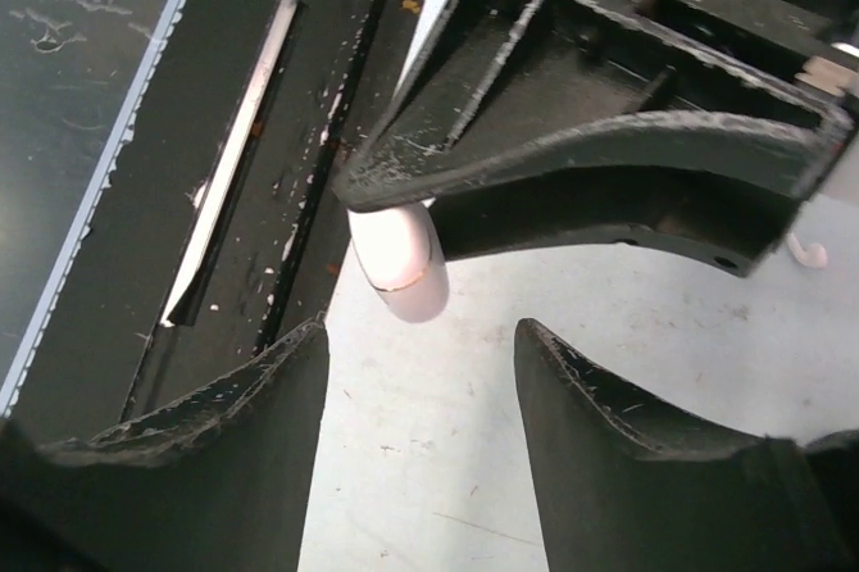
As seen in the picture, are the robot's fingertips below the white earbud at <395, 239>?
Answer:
Yes.
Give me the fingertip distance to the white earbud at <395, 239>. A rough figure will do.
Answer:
Roughly 3 centimeters.
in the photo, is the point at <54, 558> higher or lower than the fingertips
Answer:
Lower.
